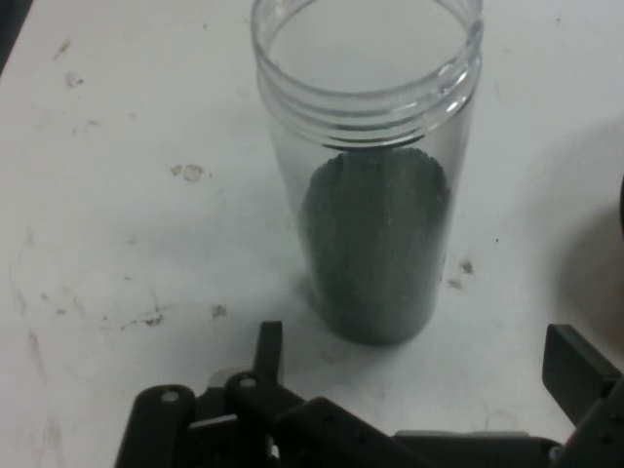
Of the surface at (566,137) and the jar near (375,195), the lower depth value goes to the jar near (375,195).
